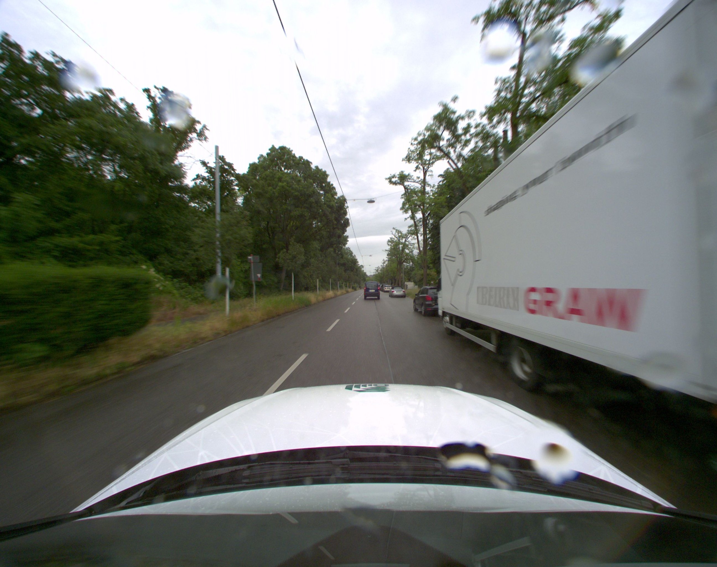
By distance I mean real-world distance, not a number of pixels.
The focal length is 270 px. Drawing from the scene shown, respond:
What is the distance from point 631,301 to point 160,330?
9.74 metres

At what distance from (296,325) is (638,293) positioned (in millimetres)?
9787

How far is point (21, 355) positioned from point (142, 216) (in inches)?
622

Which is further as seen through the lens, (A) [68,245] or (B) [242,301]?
(B) [242,301]

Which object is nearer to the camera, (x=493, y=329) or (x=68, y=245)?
(x=493, y=329)

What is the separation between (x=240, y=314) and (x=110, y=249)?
37.8ft

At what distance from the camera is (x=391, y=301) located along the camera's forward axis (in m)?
22.2

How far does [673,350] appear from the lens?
70.5 inches

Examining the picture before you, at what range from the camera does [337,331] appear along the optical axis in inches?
345

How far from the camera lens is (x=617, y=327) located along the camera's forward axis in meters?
2.22

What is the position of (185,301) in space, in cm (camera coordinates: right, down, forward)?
(-1017, 110, 1535)

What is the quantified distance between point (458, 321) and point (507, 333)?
3296 mm

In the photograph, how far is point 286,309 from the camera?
15472 mm

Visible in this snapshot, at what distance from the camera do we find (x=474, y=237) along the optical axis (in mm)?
5228

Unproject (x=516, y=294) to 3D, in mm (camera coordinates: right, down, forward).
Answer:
(2136, 179, 3737)

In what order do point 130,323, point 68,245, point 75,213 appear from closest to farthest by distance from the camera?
point 130,323
point 68,245
point 75,213

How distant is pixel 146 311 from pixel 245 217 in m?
5.72

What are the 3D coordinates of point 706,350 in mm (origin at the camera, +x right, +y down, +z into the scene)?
(2075, 412, 1625)

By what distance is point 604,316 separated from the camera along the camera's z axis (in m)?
2.33

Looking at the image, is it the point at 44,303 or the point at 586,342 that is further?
the point at 44,303

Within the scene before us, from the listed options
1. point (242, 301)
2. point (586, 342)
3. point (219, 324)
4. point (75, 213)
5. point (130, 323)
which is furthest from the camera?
point (242, 301)

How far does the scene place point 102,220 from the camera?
14880 mm

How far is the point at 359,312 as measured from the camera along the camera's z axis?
1432 centimetres
